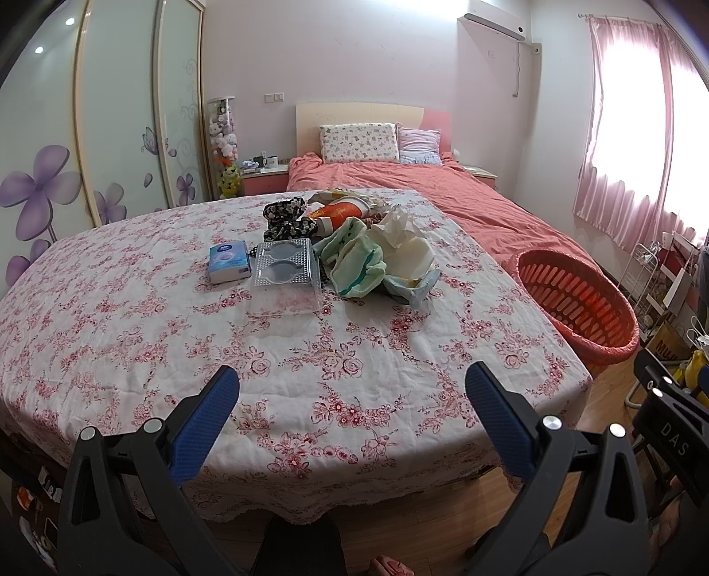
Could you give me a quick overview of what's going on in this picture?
A gripper with two dark jaws is held in front of a large surface draped in a white cloth with a red floral print, where a few household items and crumpled cloths are gathered. Behind it is a bed with coral-coloured bedding and pillows, with a curtained window to the right. Tall pale panels decorated with purple flowers stand on the left.

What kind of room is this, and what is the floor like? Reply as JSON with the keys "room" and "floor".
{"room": "bedroom", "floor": "brown, wood-look"}

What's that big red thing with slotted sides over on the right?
It's a red plastic basket.

Between the floral-clothed table near 133,319 and the black patterned cloth near 286,217, which is further from where the shot was taken?
The black patterned cloth

